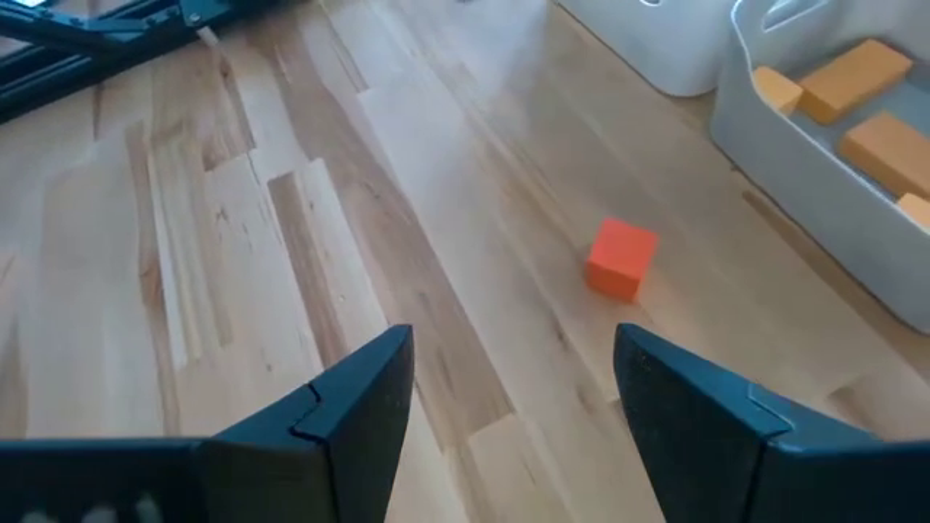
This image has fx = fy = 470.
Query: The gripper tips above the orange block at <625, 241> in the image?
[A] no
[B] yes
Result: A
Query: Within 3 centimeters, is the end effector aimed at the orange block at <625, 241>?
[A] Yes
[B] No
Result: B
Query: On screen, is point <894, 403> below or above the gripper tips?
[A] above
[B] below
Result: B
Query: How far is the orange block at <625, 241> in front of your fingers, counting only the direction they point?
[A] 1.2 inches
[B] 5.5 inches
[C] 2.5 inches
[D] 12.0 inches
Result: B
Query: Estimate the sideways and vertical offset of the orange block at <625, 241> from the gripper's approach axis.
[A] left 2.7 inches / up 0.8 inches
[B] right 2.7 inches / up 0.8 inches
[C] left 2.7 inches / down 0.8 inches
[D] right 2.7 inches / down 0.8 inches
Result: D
